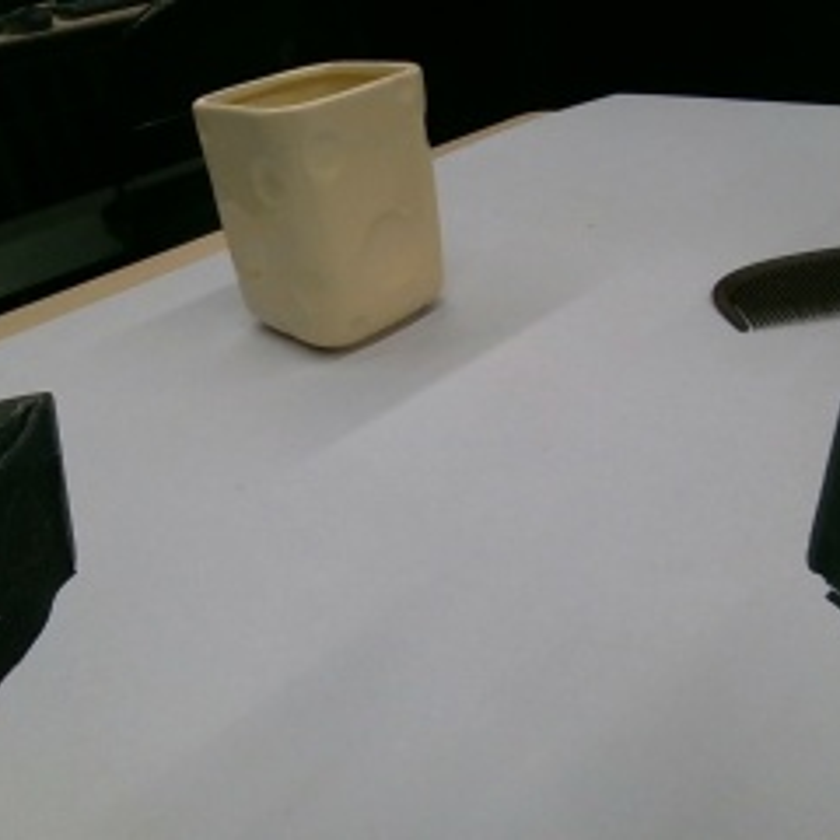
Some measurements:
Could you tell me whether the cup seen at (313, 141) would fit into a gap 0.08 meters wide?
no
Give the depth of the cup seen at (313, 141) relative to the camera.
about 0.296 meters
